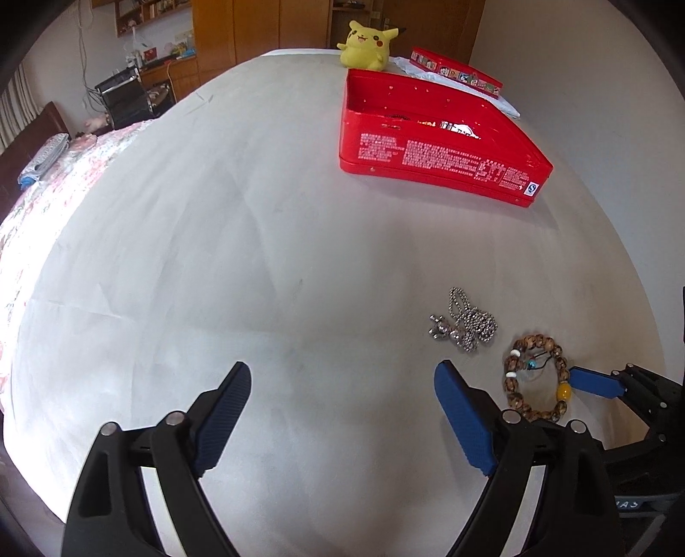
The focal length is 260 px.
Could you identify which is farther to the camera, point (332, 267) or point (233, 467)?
point (332, 267)

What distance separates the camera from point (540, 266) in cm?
21.1

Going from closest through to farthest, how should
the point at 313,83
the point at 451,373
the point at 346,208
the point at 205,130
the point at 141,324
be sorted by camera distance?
1. the point at 451,373
2. the point at 141,324
3. the point at 346,208
4. the point at 205,130
5. the point at 313,83

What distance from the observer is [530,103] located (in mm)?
1020

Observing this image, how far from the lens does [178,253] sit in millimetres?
180

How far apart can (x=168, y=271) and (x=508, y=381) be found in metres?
0.261

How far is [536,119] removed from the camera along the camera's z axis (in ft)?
3.201

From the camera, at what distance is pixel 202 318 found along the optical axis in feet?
0.512

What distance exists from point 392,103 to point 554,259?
0.343m

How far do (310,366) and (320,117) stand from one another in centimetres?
33.6

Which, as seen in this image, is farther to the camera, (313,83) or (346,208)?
(313,83)

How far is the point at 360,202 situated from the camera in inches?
8.81

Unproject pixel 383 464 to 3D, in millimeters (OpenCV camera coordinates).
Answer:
(23, 96, 122)

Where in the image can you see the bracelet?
[537,378]

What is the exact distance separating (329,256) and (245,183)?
0.398 ft

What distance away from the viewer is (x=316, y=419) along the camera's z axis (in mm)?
133

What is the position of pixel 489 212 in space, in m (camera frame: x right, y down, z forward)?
(0.157, -0.085, 0.241)

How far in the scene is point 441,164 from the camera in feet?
0.746
